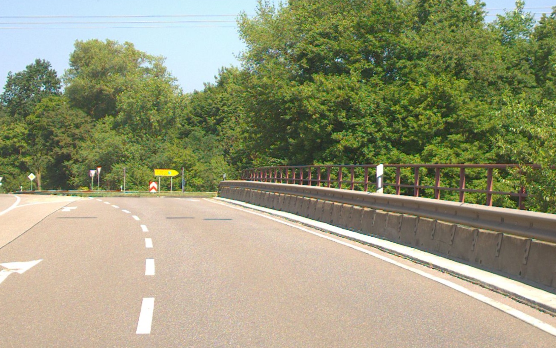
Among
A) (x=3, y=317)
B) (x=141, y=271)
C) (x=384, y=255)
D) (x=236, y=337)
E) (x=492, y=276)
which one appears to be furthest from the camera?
(x=384, y=255)

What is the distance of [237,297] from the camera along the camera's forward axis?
49.4ft

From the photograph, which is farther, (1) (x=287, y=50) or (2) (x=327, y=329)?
(1) (x=287, y=50)

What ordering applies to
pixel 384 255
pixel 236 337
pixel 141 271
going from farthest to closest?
pixel 384 255, pixel 141 271, pixel 236 337

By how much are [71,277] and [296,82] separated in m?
47.5

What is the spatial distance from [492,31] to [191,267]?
49.2m

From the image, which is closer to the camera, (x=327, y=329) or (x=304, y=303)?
(x=327, y=329)

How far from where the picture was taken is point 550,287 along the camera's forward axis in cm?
1548

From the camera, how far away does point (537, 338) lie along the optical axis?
38.9 feet

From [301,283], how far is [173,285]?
1.52m

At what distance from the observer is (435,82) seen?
62.2 metres

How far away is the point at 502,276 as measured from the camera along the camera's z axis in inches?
671

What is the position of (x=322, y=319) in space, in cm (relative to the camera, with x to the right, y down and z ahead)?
(40, 131, 1327)

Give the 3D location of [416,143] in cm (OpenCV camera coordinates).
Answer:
(626, -139, 6593)

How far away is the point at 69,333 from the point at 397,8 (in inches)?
2046

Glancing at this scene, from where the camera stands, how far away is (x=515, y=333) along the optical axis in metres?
12.2

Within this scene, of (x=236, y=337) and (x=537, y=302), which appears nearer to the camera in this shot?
(x=236, y=337)

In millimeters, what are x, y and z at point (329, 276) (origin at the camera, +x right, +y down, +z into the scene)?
(633, 1242, 17888)

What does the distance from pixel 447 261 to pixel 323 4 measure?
49015mm

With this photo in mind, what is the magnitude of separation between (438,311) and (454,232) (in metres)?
7.42

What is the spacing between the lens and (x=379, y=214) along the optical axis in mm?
27798

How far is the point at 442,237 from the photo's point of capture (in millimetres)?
21893

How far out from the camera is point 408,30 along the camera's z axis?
6266 centimetres
